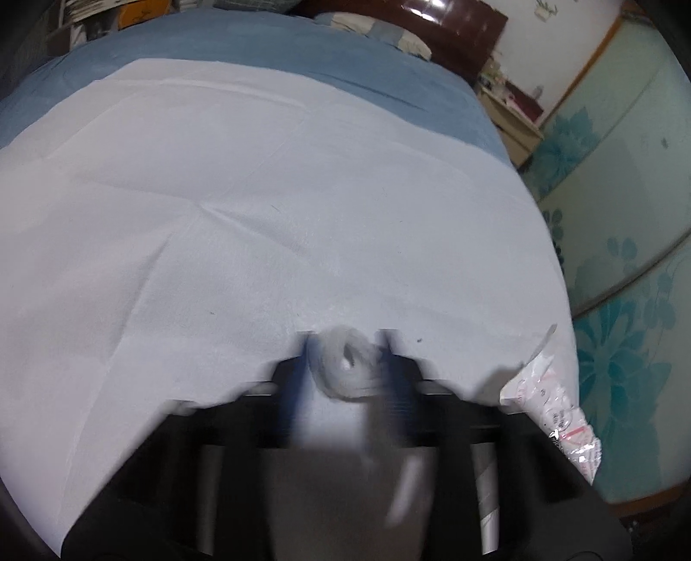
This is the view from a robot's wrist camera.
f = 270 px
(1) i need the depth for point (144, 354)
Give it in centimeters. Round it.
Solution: 9 centimeters
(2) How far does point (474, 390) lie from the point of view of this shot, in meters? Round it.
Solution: 0.13 meters
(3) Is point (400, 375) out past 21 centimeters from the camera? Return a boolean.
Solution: false
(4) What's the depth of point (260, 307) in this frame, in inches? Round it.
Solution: 5 inches
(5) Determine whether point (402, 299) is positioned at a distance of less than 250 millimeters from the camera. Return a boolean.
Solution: true
